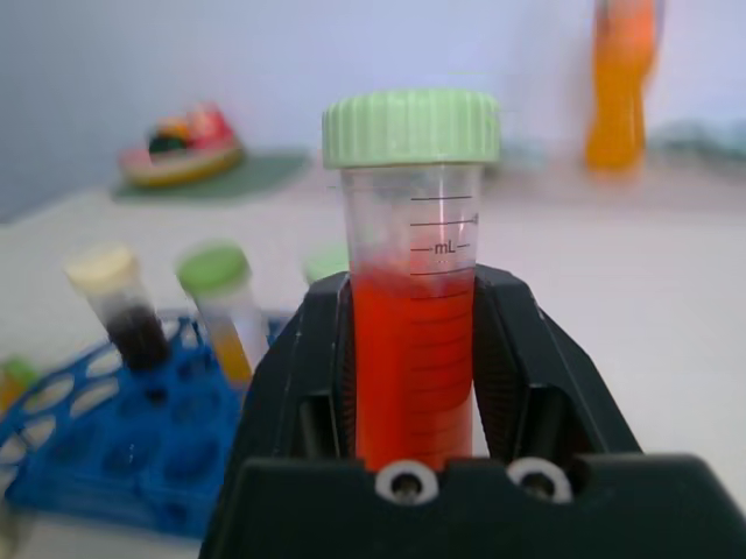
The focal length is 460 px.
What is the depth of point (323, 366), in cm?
6.9
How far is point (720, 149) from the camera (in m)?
0.518
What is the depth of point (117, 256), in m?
0.243
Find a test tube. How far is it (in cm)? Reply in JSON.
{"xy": [105, 274], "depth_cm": 23.3}
